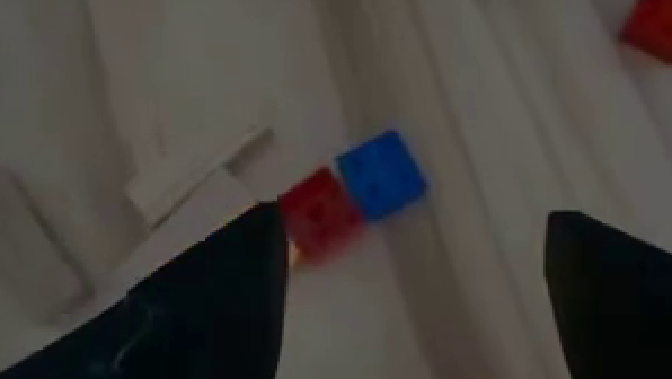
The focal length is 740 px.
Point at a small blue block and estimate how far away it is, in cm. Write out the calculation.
Location: (377, 165)
Edge pixels: (364, 145), (399, 209)
Span in pixels = sqrt((399 - 364)^2 + (209 - 145)^2) = 73 px
Real span ≈ 3.3 cm
Depth = focal length * real span / span in pixels = 740 * 3.3 / 73 = 33.5 cm
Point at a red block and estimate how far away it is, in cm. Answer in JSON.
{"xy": [668, 14], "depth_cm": 36.1}
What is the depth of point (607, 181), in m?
0.354
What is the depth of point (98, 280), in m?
0.343
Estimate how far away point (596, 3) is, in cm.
38.5
